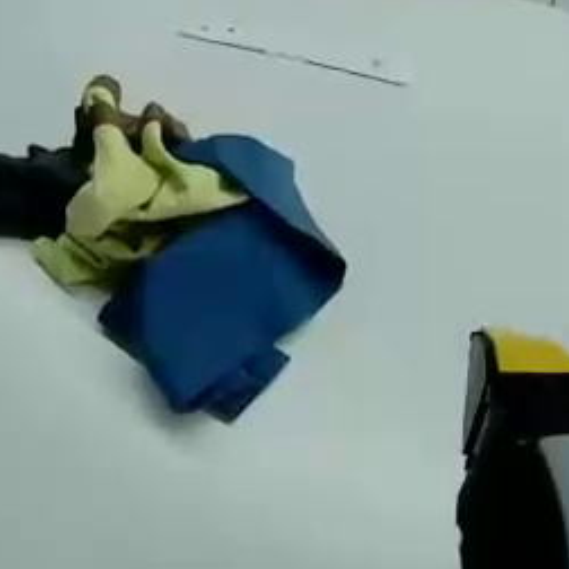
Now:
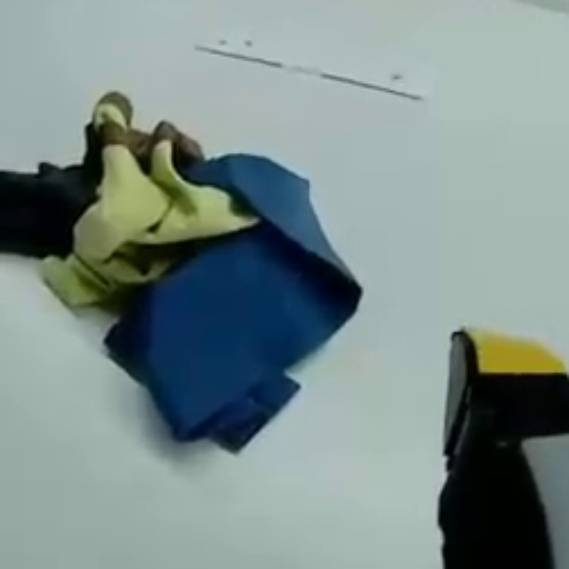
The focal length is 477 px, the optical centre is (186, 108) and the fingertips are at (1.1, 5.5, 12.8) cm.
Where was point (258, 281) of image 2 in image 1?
[247, 255]
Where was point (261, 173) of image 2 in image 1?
[248, 152]
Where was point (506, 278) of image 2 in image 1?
[489, 256]
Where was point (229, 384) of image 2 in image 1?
[223, 357]
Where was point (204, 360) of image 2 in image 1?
[198, 334]
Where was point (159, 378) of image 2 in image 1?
[154, 352]
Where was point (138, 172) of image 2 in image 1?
[130, 151]
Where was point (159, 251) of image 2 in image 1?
[150, 228]
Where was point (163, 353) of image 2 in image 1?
[157, 328]
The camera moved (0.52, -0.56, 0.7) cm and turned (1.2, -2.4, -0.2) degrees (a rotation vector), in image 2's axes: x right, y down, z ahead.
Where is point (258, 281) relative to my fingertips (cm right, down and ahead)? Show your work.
Same point in image 1: (247, 255)
Lens distortion: too large to triangulate
Estimated depth ≈ 23.3 cm
Right of the camera ≈ 3.7 cm
Down from the camera ≈ 8.9 cm
Offset = (right, down, depth) − fingertips = (3.7, 8.9, 23.3) − (1.1, 5.5, 12.8) = (2.6, 3.4, 10.5) cm
Between the fingers? no
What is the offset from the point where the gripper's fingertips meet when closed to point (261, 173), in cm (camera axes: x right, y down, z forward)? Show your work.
Same point in image 1: (248, 152)
Lens distortion: too large to triangulate
Estimated depth ≈ 27.3 cm
Right of the camera = (x − centre x) × depth / focal length = (261 − 186) × 27.3 / 477 = 4.3 cm
Down from the camera = (y − centre y) × depth / focal length = (173 − 108) × 27.3 / 477 = 3.7 cm
Offset = (right, down, depth) − fingertips = (4.3, 3.7, 27.3) − (1.1, 5.5, 12.8) = (3.2, -1.8, 14.5) cm
Between the fingers? no
